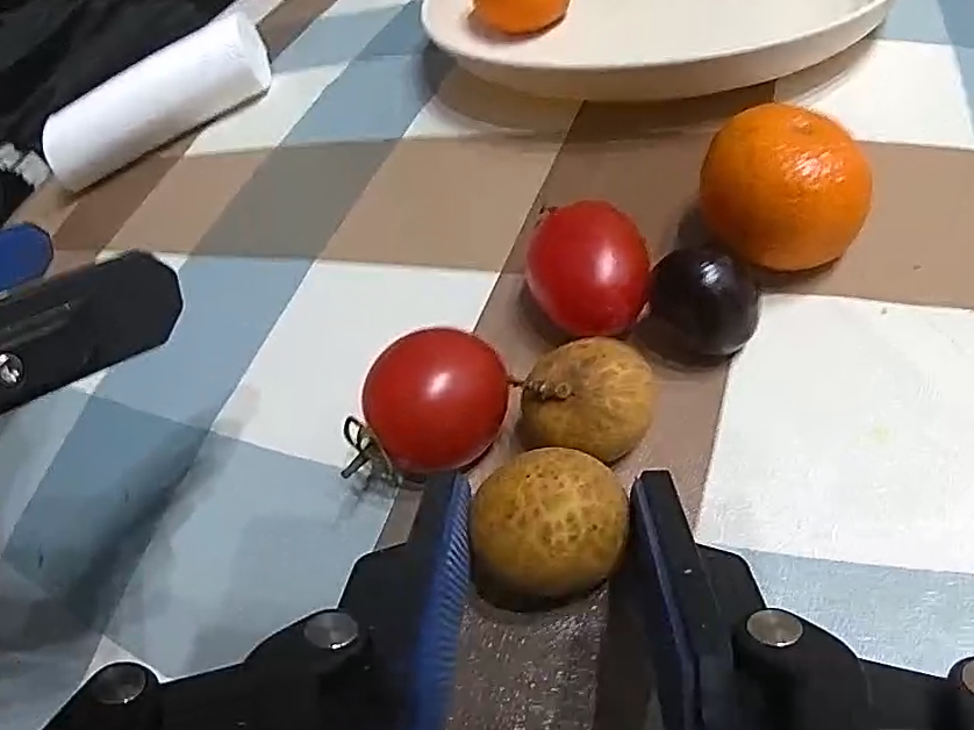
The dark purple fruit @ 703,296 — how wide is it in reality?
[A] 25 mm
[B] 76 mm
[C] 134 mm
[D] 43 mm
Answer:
A
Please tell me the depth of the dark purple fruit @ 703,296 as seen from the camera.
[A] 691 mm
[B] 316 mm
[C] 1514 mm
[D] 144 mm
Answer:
D
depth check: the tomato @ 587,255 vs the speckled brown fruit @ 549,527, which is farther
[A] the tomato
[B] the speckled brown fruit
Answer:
A
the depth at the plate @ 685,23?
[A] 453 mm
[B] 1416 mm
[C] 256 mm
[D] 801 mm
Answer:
C
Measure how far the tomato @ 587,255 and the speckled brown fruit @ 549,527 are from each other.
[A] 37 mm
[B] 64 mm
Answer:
B
